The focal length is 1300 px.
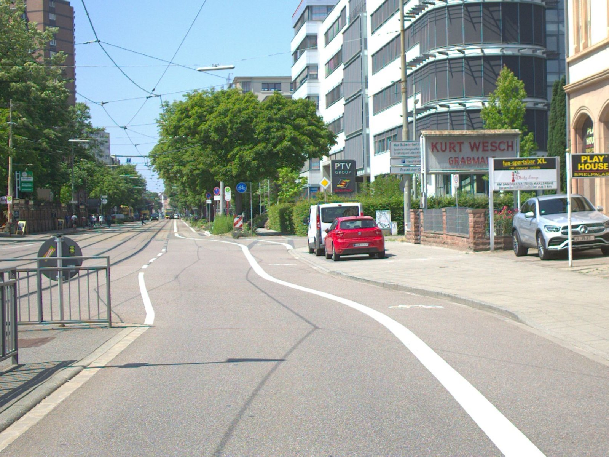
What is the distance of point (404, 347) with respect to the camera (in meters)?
14.7

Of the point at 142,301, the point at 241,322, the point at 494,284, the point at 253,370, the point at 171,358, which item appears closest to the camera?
the point at 253,370

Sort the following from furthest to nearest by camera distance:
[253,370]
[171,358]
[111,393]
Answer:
[171,358] > [253,370] > [111,393]

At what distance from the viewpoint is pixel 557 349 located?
14601 mm

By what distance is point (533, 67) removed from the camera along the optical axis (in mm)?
75850

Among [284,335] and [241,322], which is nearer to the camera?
[284,335]

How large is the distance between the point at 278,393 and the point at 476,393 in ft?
5.39

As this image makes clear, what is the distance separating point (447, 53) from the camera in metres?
77.2

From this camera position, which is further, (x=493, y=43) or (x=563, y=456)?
(x=493, y=43)

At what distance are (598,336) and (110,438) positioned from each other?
8645 millimetres

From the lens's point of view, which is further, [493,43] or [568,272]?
[493,43]

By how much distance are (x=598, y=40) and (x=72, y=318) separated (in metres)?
23.7

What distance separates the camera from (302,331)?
16641 millimetres

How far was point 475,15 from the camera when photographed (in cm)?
7586

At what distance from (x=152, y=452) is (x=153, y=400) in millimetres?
2272

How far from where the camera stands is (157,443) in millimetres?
8543

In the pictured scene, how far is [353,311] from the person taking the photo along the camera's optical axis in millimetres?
20435

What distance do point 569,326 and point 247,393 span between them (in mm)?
7407

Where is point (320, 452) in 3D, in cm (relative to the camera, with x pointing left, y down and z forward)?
(-10, 140, 822)

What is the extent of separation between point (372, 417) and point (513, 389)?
2.15m

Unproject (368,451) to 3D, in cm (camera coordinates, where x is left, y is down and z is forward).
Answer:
(-40, 140, 822)

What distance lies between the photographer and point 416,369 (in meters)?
12.6

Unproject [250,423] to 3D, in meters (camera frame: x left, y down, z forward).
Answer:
(0.39, 1.38, 9.34)
